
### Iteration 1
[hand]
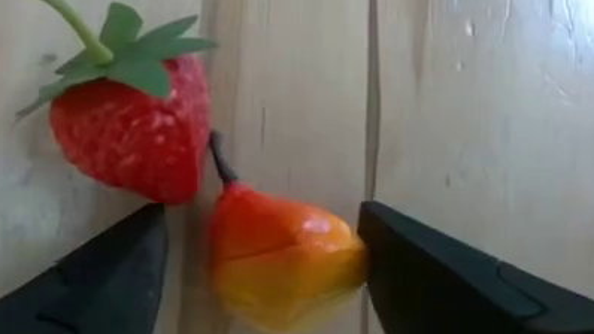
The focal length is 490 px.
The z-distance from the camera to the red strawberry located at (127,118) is 7.9 cm.

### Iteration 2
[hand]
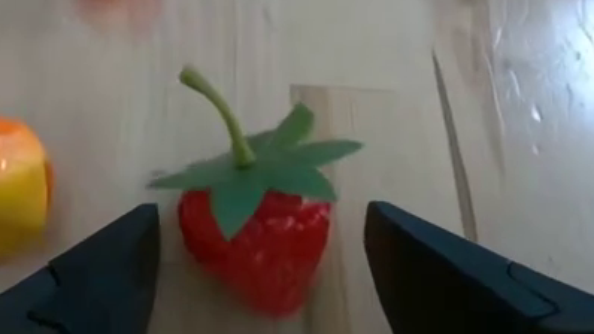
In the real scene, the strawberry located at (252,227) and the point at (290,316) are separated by 3.2 cm, point to point.
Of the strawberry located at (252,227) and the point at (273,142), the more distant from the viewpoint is the point at (273,142).
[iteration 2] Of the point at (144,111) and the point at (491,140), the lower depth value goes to the point at (144,111).
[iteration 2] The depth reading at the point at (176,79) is 12.3 cm.
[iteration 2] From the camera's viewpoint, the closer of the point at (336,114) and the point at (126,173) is the point at (126,173).
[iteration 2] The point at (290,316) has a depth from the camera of 11.1 cm.
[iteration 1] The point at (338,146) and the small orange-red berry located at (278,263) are 4.0 cm apart.
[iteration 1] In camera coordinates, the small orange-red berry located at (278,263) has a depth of 9.0 cm.
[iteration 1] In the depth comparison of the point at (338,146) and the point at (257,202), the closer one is the point at (257,202).
